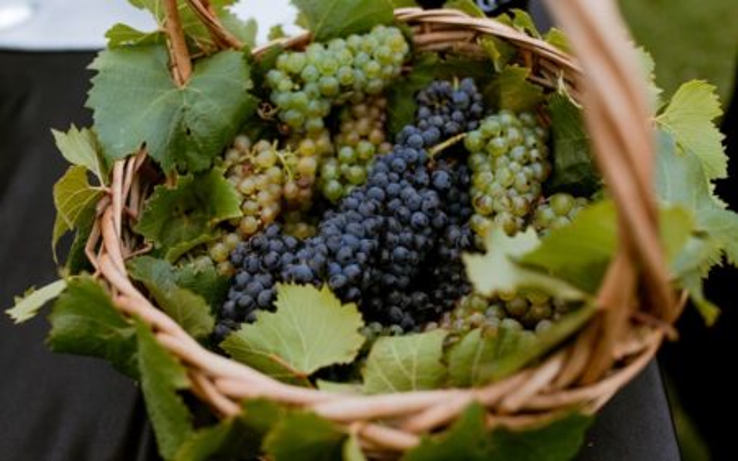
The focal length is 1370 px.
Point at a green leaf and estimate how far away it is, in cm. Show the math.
Position in the image: (168, 105)
Opposite edges: (87, 102), (253, 109)
Span in pixels = sqrt((253 - 87)^2 + (109 - 102)^2) = 166 px
Actual span ≈ 11.2 cm
Distance = focal length * actual span / span in pixels = 1370 * 11.2 / 166 = 92.4 cm
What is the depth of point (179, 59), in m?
0.930
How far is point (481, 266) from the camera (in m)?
0.731
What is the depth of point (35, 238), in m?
1.053
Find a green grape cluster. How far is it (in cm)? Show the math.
Position in the image: (502, 314)
Opposite edges: (427, 325), (571, 307)
Span in pixels = sqrt((571 - 427)^2 + (325 - 307)^2) = 145 px
Actual span ≈ 9.2 cm
Distance = focal length * actual span / span in pixels = 1370 * 9.2 / 145 = 86.9 cm
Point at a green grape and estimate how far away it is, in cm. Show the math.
Position in the image: (333, 76)
Opposite edges: (274, 104), (405, 41)
Span in pixels = sqrt((405 - 274)^2 + (104 - 41)^2) = 145 px
Actual span ≈ 10.0 cm
Distance = focal length * actual span / span in pixels = 1370 * 10.0 / 145 = 94.5 cm
